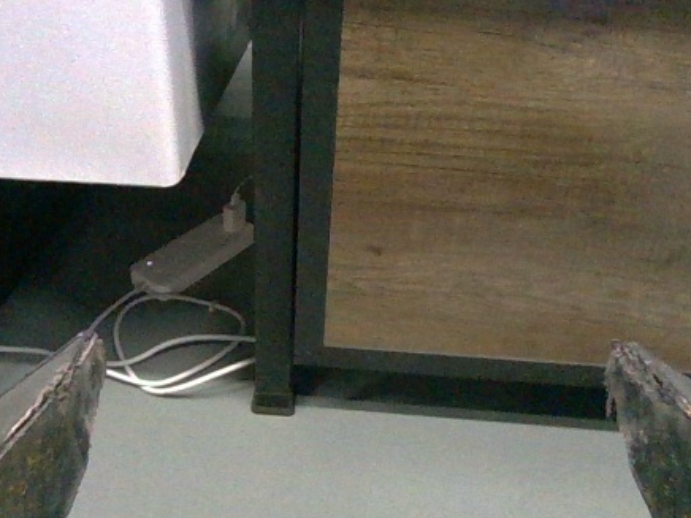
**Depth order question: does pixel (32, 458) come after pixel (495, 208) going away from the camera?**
nope

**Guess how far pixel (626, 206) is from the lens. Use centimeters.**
56.6

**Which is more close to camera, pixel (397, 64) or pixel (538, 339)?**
pixel (397, 64)

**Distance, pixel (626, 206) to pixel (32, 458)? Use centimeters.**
57.0

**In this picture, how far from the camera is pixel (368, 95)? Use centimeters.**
51.1

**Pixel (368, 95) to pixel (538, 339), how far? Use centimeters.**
31.7

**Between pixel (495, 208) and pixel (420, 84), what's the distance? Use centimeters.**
13.6

